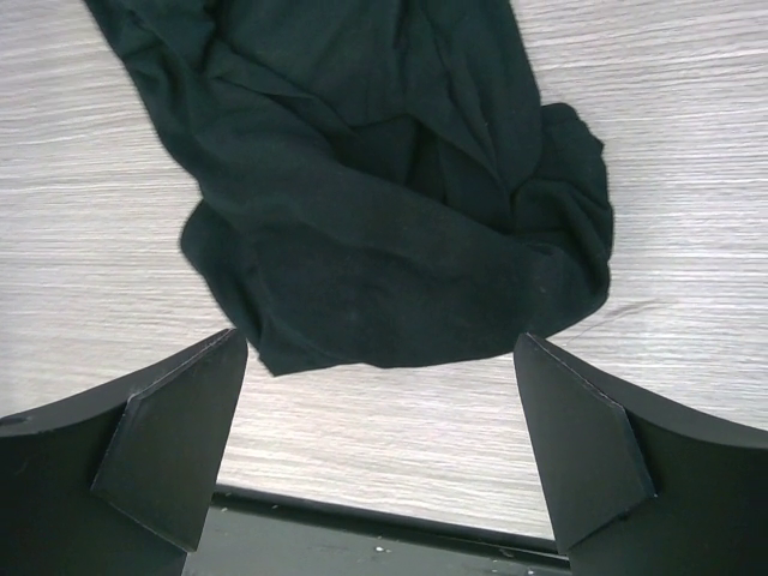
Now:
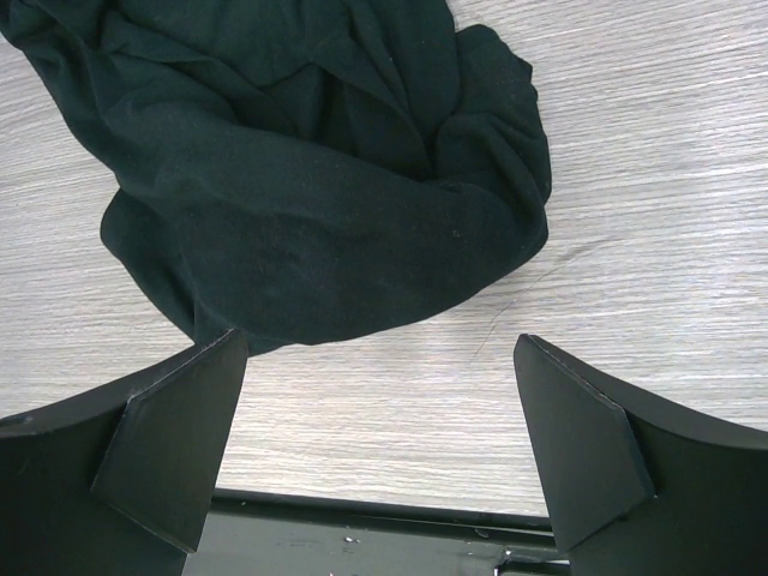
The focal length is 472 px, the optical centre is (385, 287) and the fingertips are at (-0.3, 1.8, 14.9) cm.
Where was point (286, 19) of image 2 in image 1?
[389, 73]
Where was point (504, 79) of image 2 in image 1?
[582, 154]
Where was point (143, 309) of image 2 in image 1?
[204, 313]
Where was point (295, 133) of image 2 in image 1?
[385, 175]
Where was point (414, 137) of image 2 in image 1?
[501, 195]
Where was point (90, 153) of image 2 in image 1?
[176, 163]
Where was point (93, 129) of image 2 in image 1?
[181, 142]
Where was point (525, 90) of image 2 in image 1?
[599, 166]
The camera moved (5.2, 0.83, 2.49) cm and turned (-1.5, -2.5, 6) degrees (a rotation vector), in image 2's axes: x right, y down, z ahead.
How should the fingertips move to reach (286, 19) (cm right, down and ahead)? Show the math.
In image 1: (389, 73)
Lens distortion: small
With the camera's turn undone = (389, 73) rotated by (1.5, 2.5, -6) degrees = (386, 58)
Parallax in x = 386 − 286 = 100 px
Pixels from centre = 386 − 385 = 1 px
Depth = (focal length × move right − pixels from centre × move ahead) / parallax = (472 × 5.2 − 1 × 2.49) / 100 = (2454.4 − 2.49) / 100 = 2451.91 / 100 = 24.5 cm
Right of the camera ≈ -5.2 cm
Down from the camera ≈ -14.1 cm
Offset = (right, down, depth) − fingertips = (-5.2, -14.1, 24.5) − (-0.3, 1.8, 14.9) = (-4.9, -15.9, 9.6) cm
Would the fingertips close on that exact spot? no
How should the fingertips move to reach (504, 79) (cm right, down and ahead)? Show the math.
In image 1: (582, 154)
Lens distortion: small
With the camera's turn undone = (582, 154) rotated by (1.5, 2.5, -6) degrees = (592, 116)
Parallax in x = 592 − 504 = 88 px
Pixels from centre = 592 − 385 = 207 px
Depth = (focal length × move right − pixels from centre × move ahead) / parallax = (472 × 5.2 − 207 × 2.49) / 88 = (2454.4 − 515.43) / 88 = 1938.97 / 88 = 22.0 cm
Right of the camera = (x − centre x) × depth / focal length = (504 − 385) × 22.0 / 472 = 5.5 cm
Down from the camera = (y − centre y) × depth / focal length = (79 − 287) × 22.0 / 472 = -9.7 cm
Offset = (right, down, depth) − fingertips = (5.5, -9.7, 22.0) − (-0.3, 1.8, 14.9) = (5.8, -11.5, 7.1) cm
Would the fingertips close on that exact spot? no
